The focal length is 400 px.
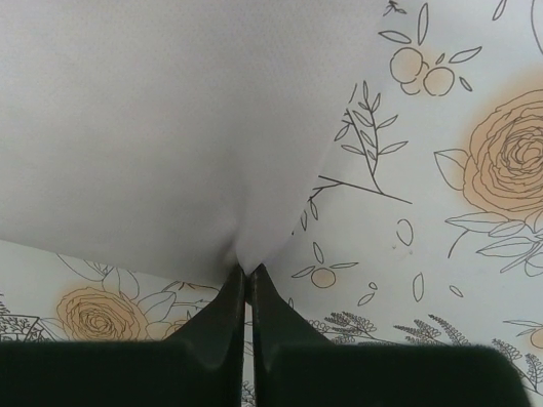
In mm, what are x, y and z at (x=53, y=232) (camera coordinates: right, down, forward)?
(-82, 11, 147)

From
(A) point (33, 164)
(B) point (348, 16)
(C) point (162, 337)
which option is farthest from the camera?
(C) point (162, 337)

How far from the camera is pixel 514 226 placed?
0.135 metres

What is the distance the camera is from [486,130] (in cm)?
12.2

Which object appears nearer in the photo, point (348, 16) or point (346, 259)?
point (348, 16)

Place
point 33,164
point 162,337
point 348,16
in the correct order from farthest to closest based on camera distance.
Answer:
point 162,337 → point 33,164 → point 348,16

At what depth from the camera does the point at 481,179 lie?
0.424ft

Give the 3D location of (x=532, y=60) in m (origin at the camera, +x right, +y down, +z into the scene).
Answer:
(0.071, -0.039, 0.113)

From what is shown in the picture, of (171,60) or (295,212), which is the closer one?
(171,60)

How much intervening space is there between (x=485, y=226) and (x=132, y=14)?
126 mm

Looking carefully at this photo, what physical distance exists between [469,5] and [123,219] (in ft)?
0.408

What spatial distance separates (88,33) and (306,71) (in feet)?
0.203

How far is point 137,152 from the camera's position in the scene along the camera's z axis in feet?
0.426

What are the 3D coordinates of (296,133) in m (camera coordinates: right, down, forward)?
(0.007, -0.021, 0.123)

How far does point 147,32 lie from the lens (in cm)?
11.2

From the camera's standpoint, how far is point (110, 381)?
0.101 feet

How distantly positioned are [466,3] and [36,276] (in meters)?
0.176

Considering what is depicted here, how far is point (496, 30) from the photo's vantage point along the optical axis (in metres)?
0.111

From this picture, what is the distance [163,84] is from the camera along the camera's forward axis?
11.9 cm

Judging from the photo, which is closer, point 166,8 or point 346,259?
point 166,8

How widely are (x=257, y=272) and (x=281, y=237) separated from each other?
0.053 ft

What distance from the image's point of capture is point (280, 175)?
130 millimetres

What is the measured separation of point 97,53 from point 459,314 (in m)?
0.153
